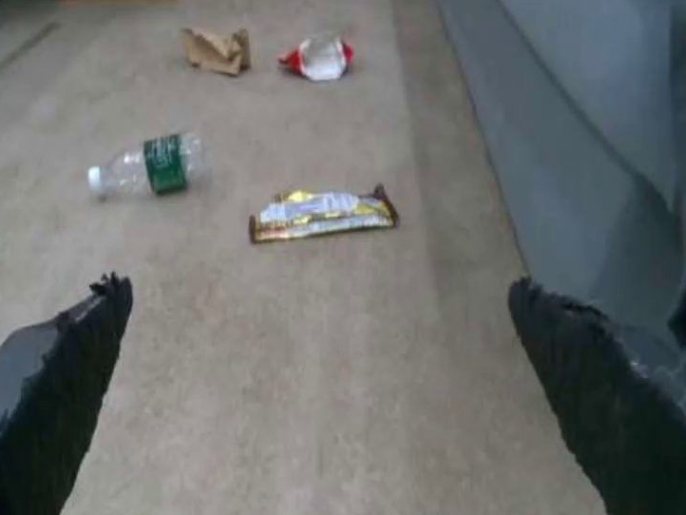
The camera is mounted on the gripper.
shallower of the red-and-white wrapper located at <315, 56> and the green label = The green label
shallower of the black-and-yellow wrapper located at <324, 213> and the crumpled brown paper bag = The black-and-yellow wrapper
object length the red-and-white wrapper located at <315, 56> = 16.2 cm
